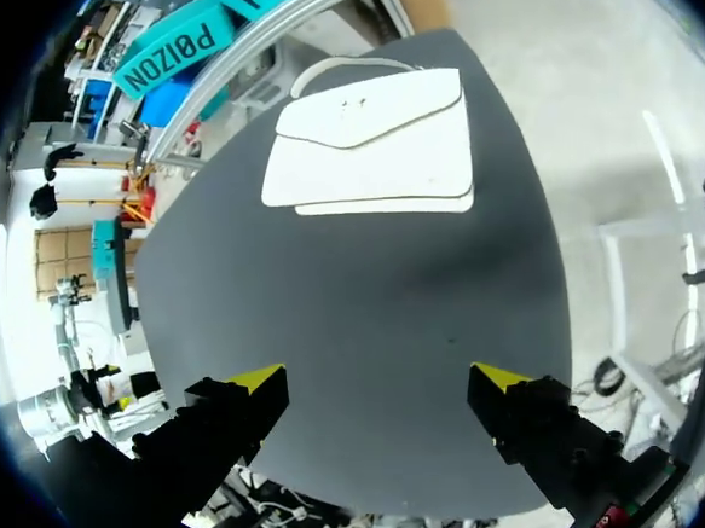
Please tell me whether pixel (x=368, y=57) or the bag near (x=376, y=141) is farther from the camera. Looks like pixel (x=368, y=57).
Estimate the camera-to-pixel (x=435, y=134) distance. The camera is 17.0 cm from pixel (x=435, y=134).
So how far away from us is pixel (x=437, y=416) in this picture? 23.3 cm.
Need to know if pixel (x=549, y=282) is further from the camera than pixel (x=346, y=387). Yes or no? No.
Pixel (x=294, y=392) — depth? It's 33.1 cm away.
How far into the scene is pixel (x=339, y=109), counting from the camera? 20.8 cm or so.
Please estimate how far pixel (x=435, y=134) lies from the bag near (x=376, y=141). Somewhere around 4.9 cm.
